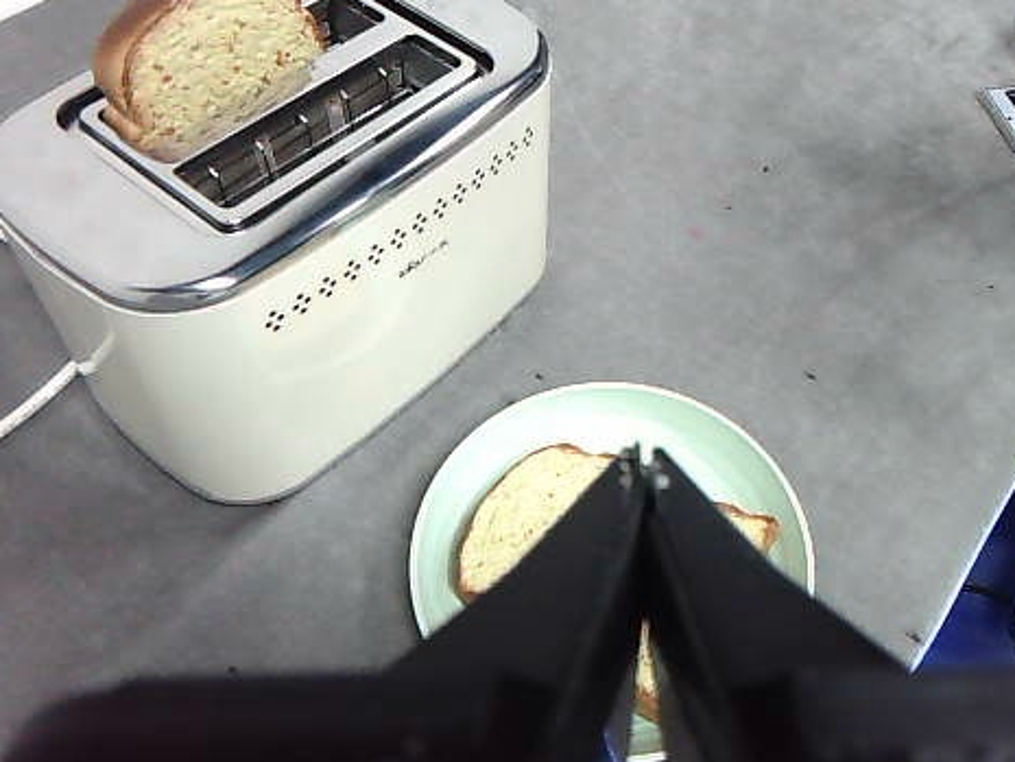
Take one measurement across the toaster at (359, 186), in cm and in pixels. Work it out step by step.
Actual size ≈ 26.1 cm
Endpoints: (69, 348), (549, 81)
Size in pixels = √((549 - 69)² + (348 - 81)²) = 549 px
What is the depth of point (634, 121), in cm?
74.7
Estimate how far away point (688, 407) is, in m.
0.567
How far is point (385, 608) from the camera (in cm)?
48.9
